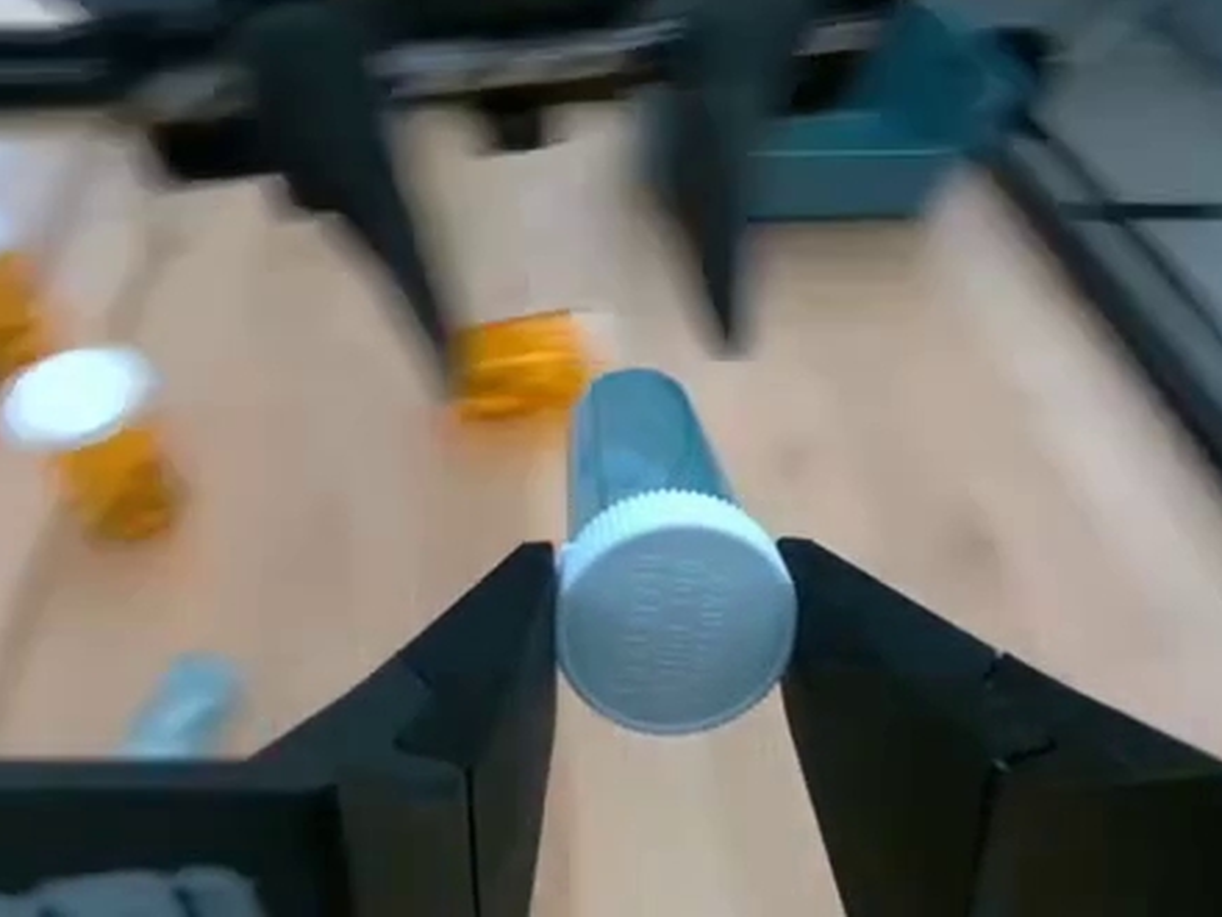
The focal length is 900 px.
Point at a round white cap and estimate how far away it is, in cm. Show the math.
Pixel: (676, 598)
Edge pixels: (676, 493), (676, 732)
Span in pixels = 732 - 493 = 239 px
Real span: about 2.6 cm
Distance from the camera = focal length * real span / span in pixels = 900 * 2.6 / 239 = 9.8 cm
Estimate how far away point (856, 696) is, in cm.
7.9
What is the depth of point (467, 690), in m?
0.068
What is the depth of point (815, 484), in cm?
38.2
